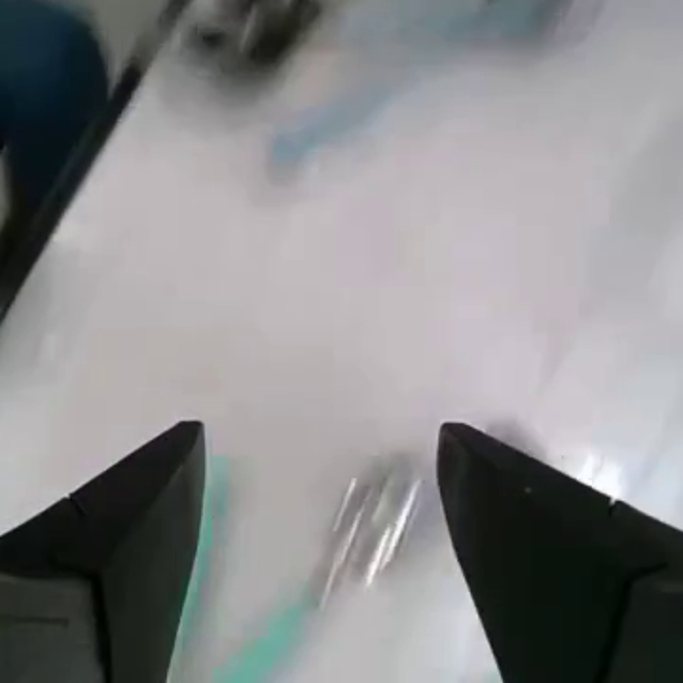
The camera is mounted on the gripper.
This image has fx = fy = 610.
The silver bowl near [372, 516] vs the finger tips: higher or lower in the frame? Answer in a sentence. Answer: In the frame, the silver bowl near [372, 516] appears lower than the finger tips.
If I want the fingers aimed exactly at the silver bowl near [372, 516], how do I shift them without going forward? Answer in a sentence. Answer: To line the gripper up with the silver bowl near [372, 516], it should move 4.3 cm to the right and 13.5 cm down.
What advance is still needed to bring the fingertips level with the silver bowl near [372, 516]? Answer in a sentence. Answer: The silver bowl near [372, 516] lies ahead of the gripper tips, along the gripper axis, by 16.3 cm.
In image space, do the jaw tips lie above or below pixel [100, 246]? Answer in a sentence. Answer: The jaw tips appear below pixel [100, 246] in the image.
